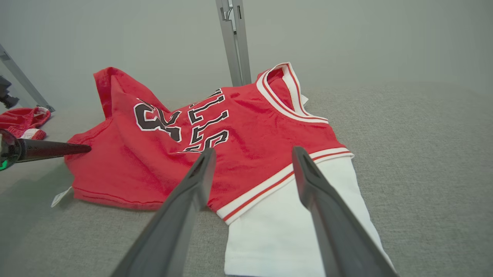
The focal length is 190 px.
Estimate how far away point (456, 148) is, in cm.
22.3
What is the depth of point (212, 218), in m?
0.192
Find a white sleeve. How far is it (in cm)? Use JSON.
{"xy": [292, 231], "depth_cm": 17.1}
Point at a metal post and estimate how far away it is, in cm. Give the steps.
Location: (233, 39)
Edge pixels: (224, 43), (246, 40)
Size in the image = √((246 − 224)² + (43 − 40)²) = 22 px
Real size ≈ 7.7 cm
Distance from the camera = focal length × real size / size in the image = 190 × 7.7 / 22 = 66.5 cm
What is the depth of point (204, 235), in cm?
18.1
